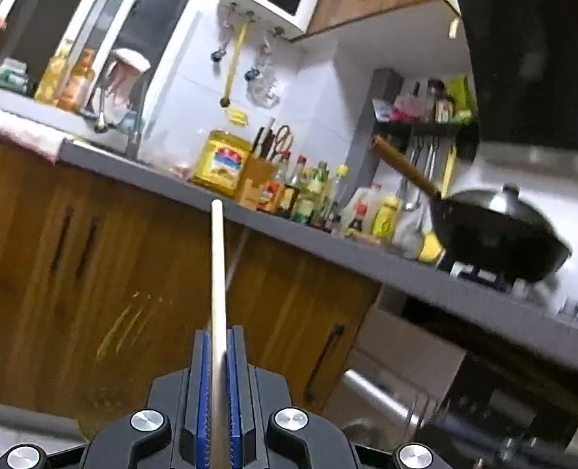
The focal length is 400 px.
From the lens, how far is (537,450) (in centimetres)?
16.7

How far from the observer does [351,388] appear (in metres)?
0.56

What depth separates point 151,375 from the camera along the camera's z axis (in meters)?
0.98

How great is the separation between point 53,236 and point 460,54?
4.257ft

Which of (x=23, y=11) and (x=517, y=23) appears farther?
(x=23, y=11)

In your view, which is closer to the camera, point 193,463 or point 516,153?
point 193,463

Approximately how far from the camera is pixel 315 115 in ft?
4.72

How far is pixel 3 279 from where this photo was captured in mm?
728

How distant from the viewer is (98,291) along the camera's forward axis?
2.820 ft

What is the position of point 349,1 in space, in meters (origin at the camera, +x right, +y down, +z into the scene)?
(0.252, -0.841, 1.279)

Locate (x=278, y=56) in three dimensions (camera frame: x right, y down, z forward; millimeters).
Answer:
(-24, -734, 1553)

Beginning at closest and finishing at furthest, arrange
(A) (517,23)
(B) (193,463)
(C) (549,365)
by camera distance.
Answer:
(B) (193,463), (C) (549,365), (A) (517,23)

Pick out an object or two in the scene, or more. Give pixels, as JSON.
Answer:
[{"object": "long wooden chopstick", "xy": [216, 270]}]

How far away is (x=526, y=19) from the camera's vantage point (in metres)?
0.81

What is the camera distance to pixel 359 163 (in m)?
1.49

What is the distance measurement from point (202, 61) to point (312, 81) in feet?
1.42

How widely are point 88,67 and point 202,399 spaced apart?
152.5cm
